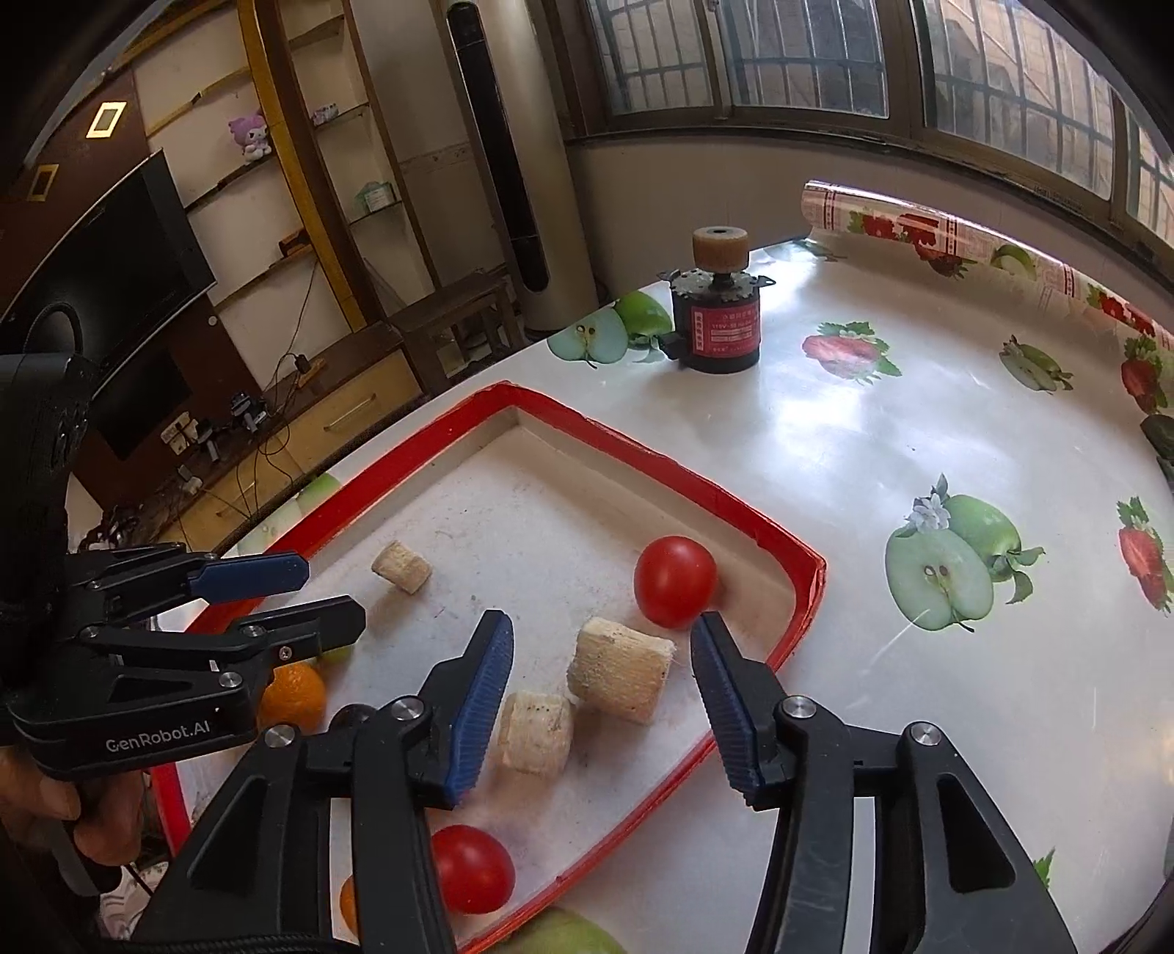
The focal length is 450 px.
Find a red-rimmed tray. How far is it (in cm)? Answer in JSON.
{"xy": [507, 448], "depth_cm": 25.6}
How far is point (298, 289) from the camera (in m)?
1.433
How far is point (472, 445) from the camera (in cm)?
25.7
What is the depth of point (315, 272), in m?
1.440
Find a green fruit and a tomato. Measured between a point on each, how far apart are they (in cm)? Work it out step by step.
Green fruit: at (939, 581), depth ≈ 15.6 cm
Tomato: at (674, 568), depth ≈ 15.3 cm
Difference across the image ≈ 12.5 cm
Depth difference = 15.6 - 15.3 = 0.3 cm
Total distance = sqrt(difference across the image^2 + depth difference^2) = sqrt(12.5^2 + 0.3^2) = 12.5 cm
